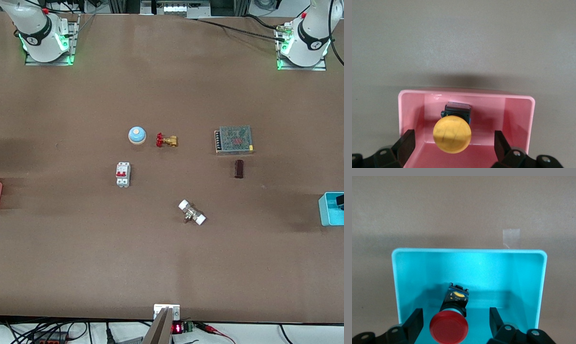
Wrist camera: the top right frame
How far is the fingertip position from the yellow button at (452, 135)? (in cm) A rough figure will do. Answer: Around 3 cm
